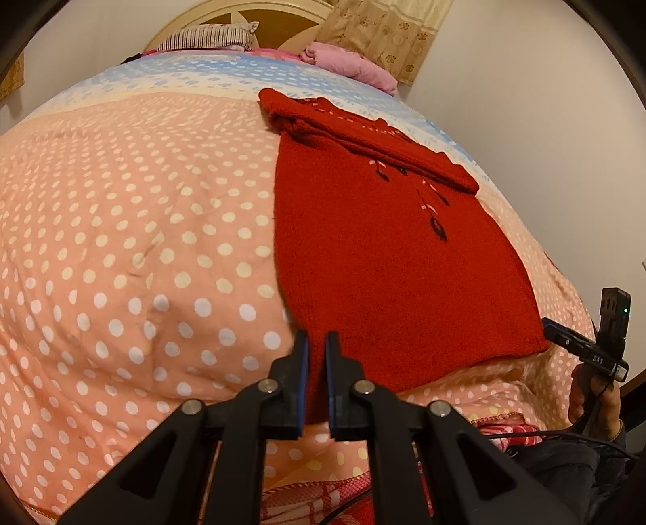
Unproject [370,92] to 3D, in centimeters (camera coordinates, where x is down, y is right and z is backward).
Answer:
(-79.0, 23.1, -82.4)

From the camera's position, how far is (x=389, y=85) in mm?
1078

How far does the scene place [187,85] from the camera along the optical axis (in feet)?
1.047

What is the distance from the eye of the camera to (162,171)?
16.4cm

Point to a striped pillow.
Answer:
[209,35]

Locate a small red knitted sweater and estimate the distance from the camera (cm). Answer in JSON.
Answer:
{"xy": [394, 250], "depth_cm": 17.6}

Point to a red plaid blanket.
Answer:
(315,500)

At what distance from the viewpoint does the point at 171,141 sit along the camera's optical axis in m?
0.195

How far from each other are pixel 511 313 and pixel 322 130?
28.4cm

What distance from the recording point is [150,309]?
0.111 m

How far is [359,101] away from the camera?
0.574m

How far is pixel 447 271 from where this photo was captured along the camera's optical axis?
0.187 m

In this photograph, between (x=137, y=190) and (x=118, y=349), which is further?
(x=137, y=190)

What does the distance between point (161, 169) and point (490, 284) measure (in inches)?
12.75

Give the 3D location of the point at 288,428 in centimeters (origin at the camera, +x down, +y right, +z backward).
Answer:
(4.4, -0.8, -6.4)

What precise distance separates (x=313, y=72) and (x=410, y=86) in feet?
4.090

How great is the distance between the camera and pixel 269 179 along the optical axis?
0.196 metres

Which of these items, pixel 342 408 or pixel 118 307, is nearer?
pixel 342 408

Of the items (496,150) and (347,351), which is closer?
(347,351)

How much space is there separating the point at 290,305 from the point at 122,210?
5.46 inches
